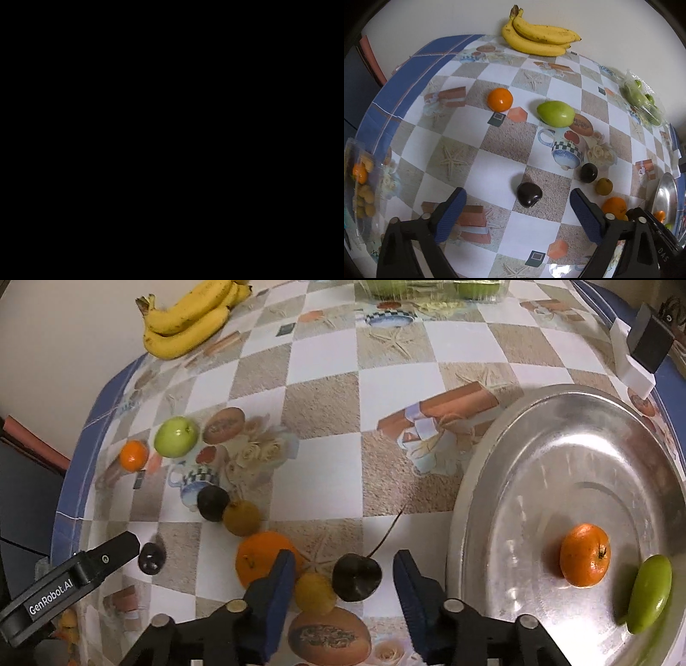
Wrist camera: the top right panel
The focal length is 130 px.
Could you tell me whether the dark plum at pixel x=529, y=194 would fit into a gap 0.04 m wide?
Yes
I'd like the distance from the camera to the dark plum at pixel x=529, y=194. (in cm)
13.7 cm
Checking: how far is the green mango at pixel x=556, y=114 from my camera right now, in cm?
16.6 cm
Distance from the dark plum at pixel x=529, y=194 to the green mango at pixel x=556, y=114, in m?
0.108 m
